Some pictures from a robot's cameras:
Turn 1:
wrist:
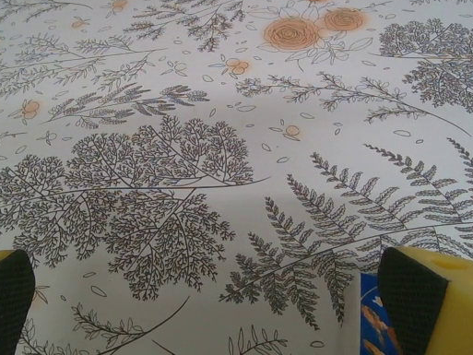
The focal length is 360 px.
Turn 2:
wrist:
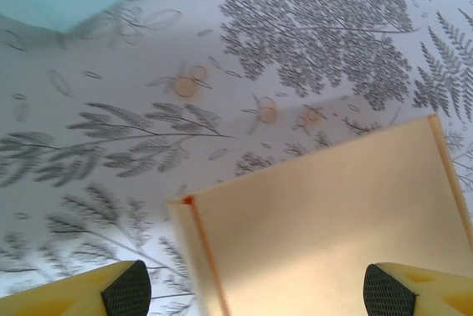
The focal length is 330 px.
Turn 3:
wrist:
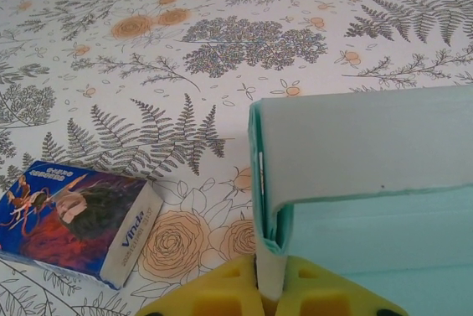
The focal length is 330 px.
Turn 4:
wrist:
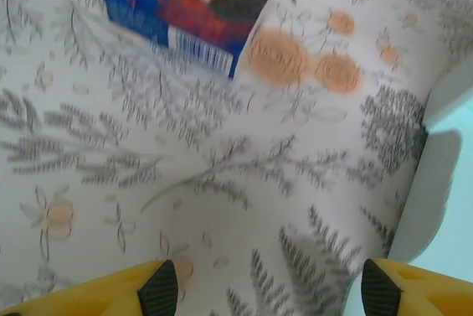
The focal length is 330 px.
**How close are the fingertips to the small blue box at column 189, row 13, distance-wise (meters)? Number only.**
0.129

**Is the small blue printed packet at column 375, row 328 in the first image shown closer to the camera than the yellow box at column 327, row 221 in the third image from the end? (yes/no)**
Yes

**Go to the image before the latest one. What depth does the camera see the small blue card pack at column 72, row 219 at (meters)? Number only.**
0.159

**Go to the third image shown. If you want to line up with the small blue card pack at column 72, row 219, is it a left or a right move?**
left

